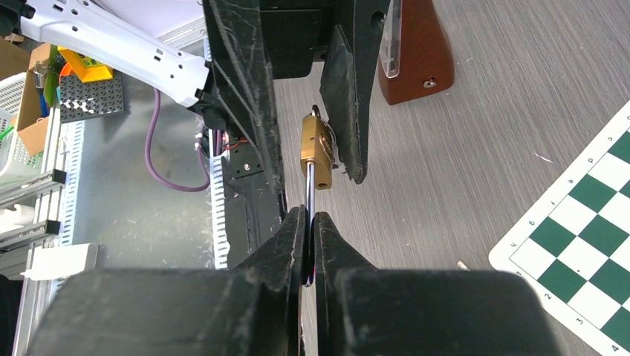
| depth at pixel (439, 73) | 466 mm |
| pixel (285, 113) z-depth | 585 mm |
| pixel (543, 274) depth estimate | 391 mm |
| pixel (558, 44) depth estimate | 465 mm |
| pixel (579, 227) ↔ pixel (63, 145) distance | 1004 mm |
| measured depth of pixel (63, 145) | 754 mm |
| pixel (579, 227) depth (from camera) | 393 mm |
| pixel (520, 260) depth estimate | 403 mm |
